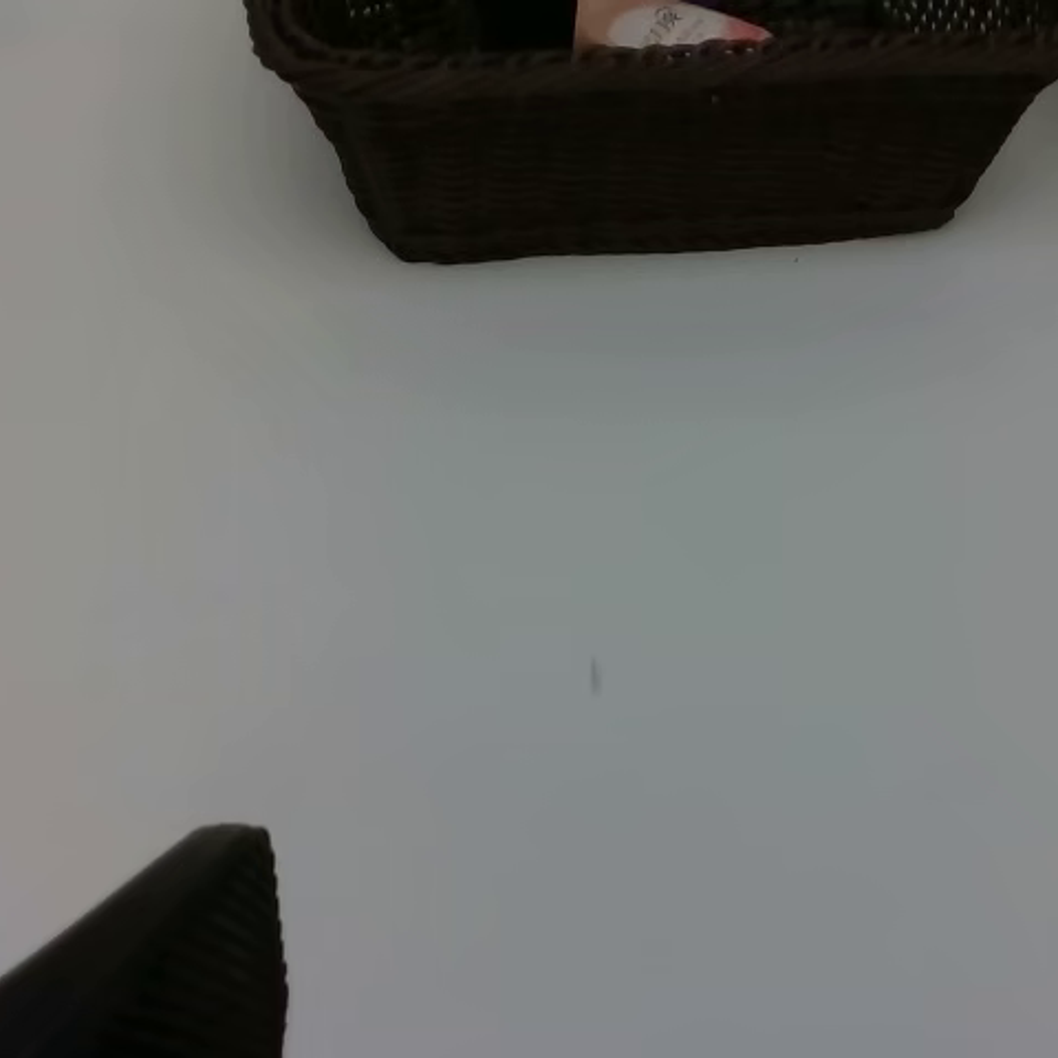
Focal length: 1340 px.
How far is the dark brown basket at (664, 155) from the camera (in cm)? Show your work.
Physical span ≈ 25.7 cm
Edge pixels: (322, 132), (1010, 132)
Span in pixels = 1010 - 322 = 688 px
Distance = focal length * physical span / span in pixels = 1340 * 25.7 / 688 = 50.1 cm
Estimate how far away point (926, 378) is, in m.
0.513
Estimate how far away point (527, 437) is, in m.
0.484
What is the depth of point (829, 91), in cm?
48.2
